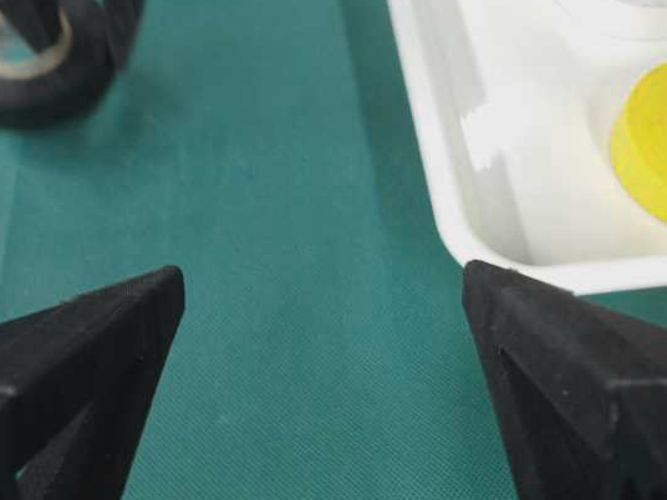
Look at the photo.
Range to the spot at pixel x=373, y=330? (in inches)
11.4 in or so.
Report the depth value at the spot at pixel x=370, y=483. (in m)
The spot at pixel x=370, y=483 sits about 0.262 m away.
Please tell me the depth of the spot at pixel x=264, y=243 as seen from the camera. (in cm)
Estimated at 30.6 cm.
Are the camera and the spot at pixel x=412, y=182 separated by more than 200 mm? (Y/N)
Y.
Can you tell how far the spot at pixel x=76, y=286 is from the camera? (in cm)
Roughly 29.5 cm from the viewpoint.
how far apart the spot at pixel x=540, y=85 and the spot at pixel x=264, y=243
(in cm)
About 13.8 cm, straight-line.
